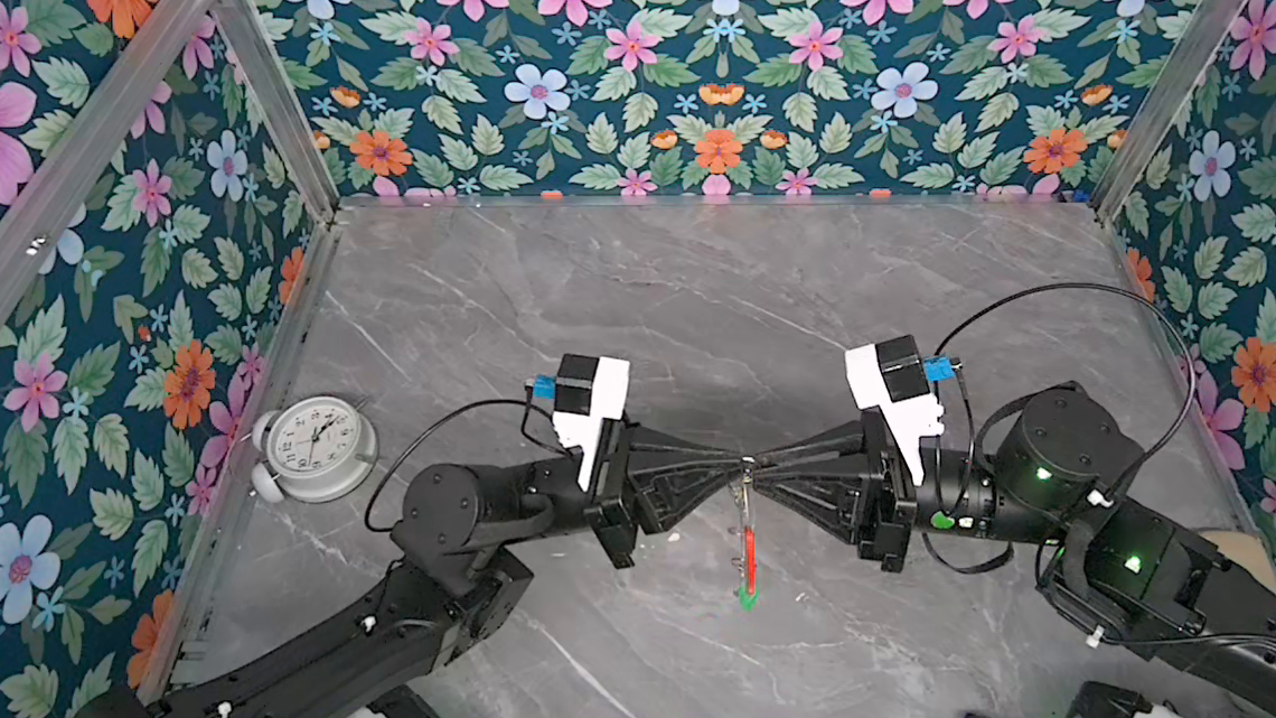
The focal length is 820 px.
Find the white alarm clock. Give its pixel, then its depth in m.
(308, 449), 0.927 m
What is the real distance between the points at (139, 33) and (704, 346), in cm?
71.8
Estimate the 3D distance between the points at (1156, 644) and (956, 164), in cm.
83.5
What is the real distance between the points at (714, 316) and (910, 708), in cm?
51.0
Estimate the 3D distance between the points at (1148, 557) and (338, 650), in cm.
50.8
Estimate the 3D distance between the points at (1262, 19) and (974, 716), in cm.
84.0
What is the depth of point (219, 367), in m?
1.012
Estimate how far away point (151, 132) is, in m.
0.880
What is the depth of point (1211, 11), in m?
0.994
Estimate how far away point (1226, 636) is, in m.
0.473
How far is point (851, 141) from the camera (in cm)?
118.9
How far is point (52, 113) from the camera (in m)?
0.746
